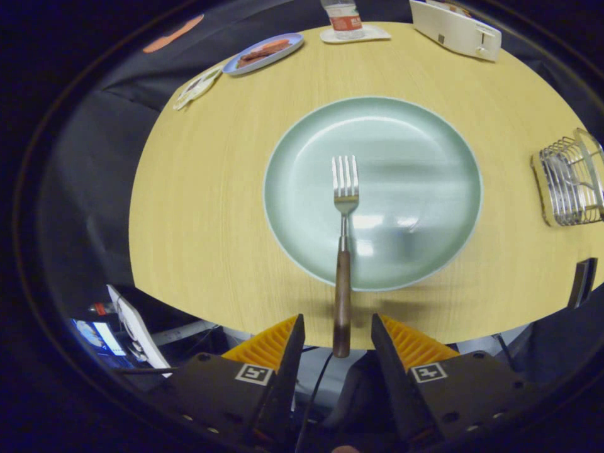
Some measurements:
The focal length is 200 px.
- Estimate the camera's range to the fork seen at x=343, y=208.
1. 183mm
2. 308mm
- 1. 183mm
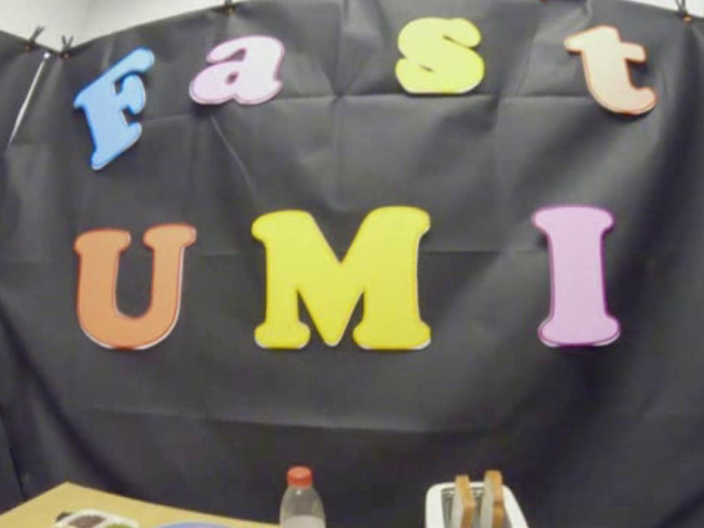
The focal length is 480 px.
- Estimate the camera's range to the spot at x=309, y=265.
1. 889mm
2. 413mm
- 1. 889mm
